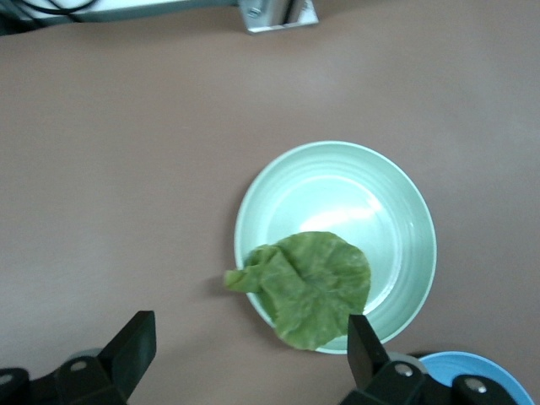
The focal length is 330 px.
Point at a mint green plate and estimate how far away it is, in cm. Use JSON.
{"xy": [338, 187], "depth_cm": 33.5}
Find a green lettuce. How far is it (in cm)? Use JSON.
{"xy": [310, 278], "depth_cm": 30.7}
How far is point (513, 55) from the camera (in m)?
0.418
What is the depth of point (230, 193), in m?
0.322
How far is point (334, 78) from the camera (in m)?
0.365
